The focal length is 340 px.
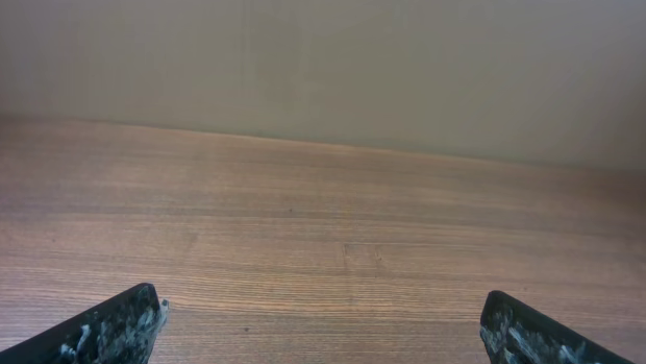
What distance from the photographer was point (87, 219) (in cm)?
36.5

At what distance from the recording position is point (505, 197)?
0.54m

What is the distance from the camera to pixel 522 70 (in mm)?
601

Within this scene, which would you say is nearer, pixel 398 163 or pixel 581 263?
pixel 581 263

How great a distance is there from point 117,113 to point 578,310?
2.342 feet

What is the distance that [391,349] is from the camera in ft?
0.91

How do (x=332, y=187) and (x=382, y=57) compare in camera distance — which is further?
(x=382, y=57)

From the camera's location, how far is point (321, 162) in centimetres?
56.1

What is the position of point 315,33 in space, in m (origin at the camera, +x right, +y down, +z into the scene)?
(-0.012, -0.239, 0.547)

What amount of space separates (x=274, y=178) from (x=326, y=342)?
10.50 inches

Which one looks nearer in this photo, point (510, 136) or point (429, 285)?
point (429, 285)

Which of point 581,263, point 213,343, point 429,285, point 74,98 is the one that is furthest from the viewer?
point 74,98

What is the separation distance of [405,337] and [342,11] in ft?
1.55

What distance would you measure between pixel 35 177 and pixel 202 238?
0.24m

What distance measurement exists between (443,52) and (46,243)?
0.61 meters

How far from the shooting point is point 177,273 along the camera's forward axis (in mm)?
317

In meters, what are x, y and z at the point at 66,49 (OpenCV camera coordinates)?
(-0.401, -0.207, 0.527)

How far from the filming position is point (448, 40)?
566mm

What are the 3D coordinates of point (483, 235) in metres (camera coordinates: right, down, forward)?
(0.211, 0.070, 0.438)

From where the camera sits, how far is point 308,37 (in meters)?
0.55

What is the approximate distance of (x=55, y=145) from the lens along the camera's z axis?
0.49 m

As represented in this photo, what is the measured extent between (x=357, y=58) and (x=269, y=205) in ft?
1.00

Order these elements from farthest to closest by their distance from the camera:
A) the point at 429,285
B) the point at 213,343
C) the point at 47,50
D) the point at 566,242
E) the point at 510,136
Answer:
the point at 510,136 > the point at 47,50 > the point at 566,242 > the point at 429,285 > the point at 213,343
